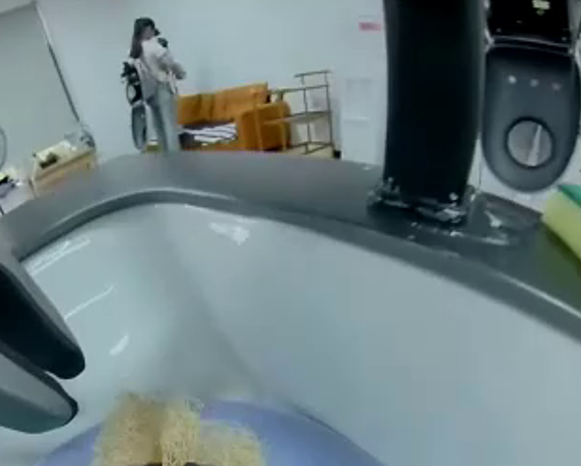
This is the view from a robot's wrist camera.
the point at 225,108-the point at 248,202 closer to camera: point at 248,202
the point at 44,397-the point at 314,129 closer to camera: point at 44,397
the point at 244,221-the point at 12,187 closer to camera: point at 244,221
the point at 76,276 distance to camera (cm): 19
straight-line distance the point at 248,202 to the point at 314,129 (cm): 265
